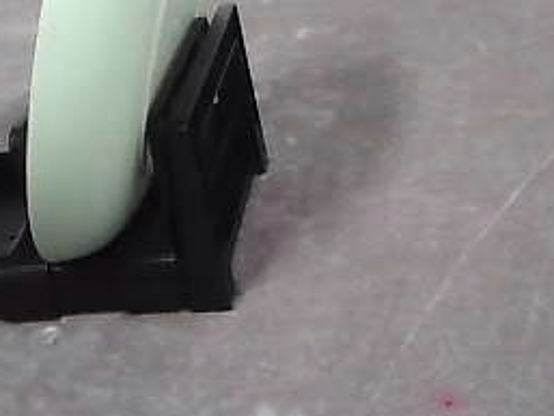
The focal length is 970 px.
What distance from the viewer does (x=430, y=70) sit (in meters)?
0.52

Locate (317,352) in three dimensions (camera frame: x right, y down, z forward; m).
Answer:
(0.014, 0.050, 0.335)

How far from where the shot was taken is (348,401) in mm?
311

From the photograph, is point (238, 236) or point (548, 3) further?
point (548, 3)

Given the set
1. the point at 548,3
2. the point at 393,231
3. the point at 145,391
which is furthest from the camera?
the point at 548,3

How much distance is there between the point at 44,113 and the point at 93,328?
0.368ft

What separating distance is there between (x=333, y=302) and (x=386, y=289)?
0.02 metres

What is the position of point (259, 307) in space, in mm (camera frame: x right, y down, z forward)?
(-6, 37, 364)

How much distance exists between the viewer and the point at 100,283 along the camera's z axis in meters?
0.37

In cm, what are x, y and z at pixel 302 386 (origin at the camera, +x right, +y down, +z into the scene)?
(0.9, 6.0, 32.1)

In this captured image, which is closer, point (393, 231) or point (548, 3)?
point (393, 231)

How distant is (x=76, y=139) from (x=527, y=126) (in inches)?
9.17

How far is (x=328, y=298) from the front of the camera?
1.182 ft

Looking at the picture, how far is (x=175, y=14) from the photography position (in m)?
0.34

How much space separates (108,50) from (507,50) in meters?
0.29

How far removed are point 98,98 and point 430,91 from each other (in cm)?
24.4

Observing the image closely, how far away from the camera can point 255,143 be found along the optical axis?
452 millimetres

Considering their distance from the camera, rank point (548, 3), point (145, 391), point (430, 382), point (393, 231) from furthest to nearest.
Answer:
point (548, 3)
point (393, 231)
point (145, 391)
point (430, 382)

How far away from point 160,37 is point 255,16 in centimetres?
31.6

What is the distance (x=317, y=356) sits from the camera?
0.33m

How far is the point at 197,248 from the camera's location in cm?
35.6

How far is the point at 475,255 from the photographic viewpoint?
36.9 cm
